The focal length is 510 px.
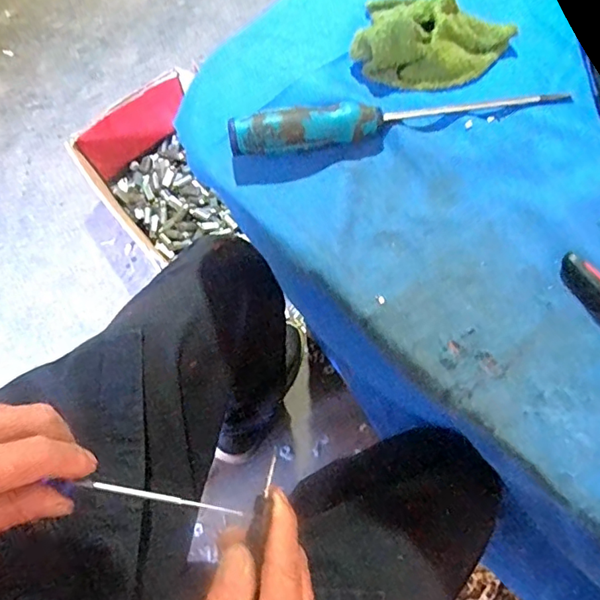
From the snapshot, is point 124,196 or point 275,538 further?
point 124,196

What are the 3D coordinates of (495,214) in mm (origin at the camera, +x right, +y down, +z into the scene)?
(133, -59, 351)

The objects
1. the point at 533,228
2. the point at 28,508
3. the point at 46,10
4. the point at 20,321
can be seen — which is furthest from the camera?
the point at 46,10

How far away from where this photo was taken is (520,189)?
1.171 ft

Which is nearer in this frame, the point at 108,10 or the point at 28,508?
the point at 28,508

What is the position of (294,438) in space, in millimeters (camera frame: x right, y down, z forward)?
(-10, 252, 938)

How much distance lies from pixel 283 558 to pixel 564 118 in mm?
352

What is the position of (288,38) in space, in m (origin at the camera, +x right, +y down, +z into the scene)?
(-0.009, -0.208, 0.407)

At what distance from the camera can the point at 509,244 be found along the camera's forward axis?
0.344 meters

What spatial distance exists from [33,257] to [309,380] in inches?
24.30

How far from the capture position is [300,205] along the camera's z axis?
35.7 centimetres

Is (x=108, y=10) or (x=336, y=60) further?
(x=108, y=10)

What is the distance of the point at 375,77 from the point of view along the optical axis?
38.8cm

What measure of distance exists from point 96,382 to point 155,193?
0.670 metres

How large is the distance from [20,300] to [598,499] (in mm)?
1017

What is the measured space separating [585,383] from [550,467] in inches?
2.24

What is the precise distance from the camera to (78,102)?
117.6cm

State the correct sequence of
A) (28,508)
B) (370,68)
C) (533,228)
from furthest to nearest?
1. (370,68)
2. (533,228)
3. (28,508)

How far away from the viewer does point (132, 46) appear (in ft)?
4.067

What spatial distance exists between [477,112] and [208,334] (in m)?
0.292

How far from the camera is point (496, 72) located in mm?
392

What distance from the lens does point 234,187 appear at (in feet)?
1.198

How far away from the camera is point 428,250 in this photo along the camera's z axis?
0.346 metres
